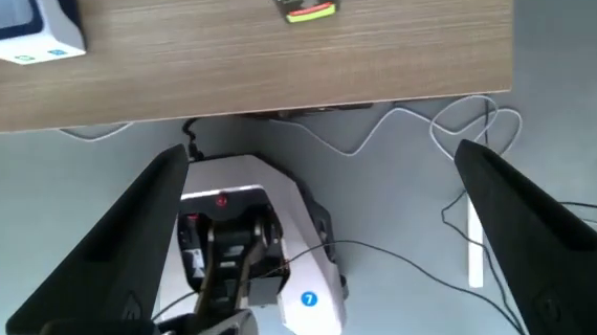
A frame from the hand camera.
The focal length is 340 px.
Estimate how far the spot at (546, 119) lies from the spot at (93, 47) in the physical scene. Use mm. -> Around 1173 millimetres.
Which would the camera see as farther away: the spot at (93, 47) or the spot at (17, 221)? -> The spot at (17, 221) lies farther out.
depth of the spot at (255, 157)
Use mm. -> It's roughly 1039 millimetres from the lens.
